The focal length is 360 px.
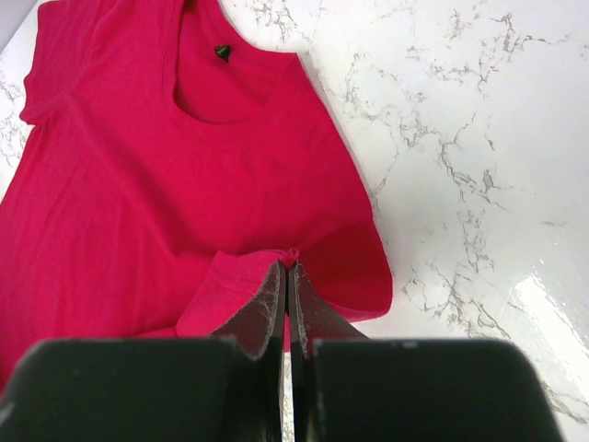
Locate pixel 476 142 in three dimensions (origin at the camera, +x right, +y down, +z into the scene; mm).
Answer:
(111, -48, 216)

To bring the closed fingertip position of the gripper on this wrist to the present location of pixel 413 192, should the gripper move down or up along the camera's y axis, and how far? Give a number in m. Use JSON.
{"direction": "up", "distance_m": 0.039}

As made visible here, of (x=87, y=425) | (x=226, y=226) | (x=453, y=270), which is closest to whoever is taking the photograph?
(x=87, y=425)

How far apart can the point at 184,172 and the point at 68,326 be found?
23.5 centimetres

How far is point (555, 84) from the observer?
19.9 centimetres

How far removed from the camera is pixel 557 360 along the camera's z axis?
18.8 cm

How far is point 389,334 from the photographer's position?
231 mm

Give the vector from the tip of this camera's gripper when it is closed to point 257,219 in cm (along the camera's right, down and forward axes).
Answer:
(-2.6, -2.3, 13.6)

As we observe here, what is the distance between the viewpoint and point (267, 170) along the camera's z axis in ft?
0.93

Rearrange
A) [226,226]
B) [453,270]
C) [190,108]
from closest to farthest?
1. [453,270]
2. [226,226]
3. [190,108]

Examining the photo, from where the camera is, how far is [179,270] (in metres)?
0.32

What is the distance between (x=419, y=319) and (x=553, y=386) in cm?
7.4

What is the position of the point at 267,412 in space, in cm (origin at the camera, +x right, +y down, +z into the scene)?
(-0.4, 3.2, 6.0)

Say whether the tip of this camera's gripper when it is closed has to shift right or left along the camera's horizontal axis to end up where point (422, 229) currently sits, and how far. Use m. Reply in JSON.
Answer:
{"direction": "right", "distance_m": 0.084}

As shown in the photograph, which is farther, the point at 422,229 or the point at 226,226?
the point at 226,226

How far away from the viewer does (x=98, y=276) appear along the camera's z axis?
0.38 metres

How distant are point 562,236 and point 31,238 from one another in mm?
546

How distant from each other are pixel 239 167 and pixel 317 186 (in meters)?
0.07

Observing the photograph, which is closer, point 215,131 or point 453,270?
point 453,270

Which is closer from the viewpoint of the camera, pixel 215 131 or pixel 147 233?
pixel 215 131

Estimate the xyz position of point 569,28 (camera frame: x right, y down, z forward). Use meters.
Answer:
(0.153, -0.108, 0.198)

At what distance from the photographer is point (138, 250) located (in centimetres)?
35.0

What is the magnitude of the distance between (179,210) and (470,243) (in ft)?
0.79

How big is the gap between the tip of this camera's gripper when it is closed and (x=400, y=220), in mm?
114

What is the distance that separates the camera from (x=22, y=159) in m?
0.47

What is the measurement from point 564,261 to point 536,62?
114 millimetres

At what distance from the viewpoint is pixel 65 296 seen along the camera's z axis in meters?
0.41
